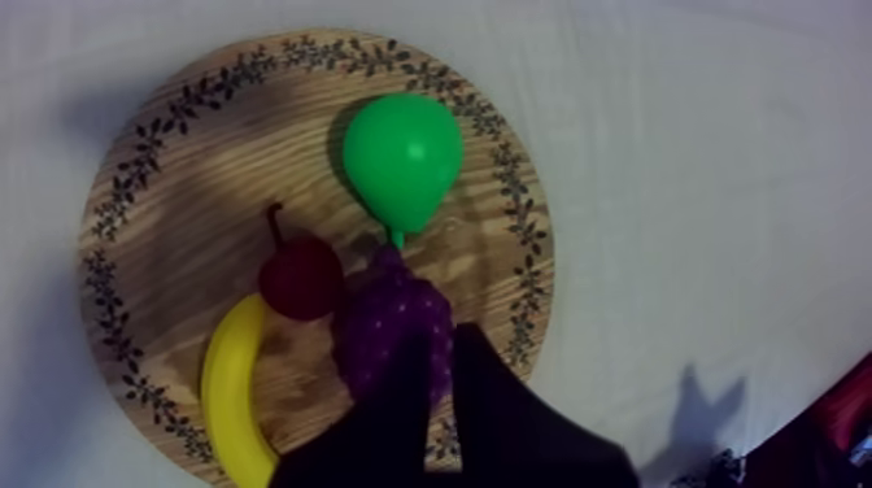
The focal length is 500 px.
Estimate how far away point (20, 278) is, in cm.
25.5
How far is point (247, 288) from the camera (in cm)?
30.9
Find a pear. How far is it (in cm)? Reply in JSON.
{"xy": [404, 153], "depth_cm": 27.5}
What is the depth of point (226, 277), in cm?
30.3
